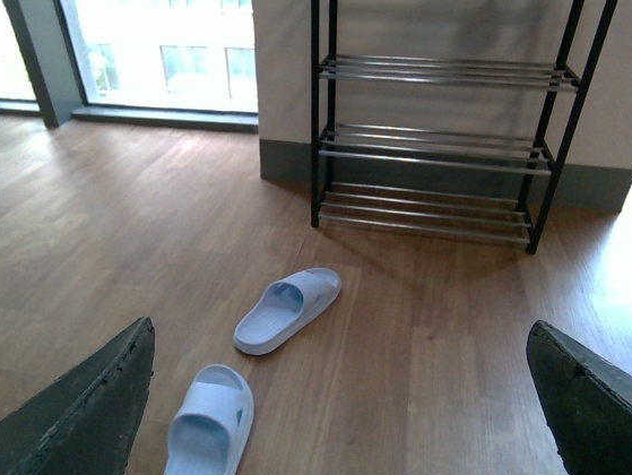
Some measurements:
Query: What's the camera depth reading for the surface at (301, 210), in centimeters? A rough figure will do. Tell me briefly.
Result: 115 cm.
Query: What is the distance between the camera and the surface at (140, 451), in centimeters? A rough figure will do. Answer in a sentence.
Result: It's about 62 cm away.
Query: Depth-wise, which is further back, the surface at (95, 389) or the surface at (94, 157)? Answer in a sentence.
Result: It would be the surface at (94, 157).
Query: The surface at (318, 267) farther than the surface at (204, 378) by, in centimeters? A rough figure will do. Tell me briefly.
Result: Estimated 28 cm.
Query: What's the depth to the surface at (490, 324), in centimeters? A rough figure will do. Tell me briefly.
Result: Somewhere near 82 cm.
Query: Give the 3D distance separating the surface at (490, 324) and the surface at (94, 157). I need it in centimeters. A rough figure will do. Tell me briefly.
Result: Best guess: 125 cm.
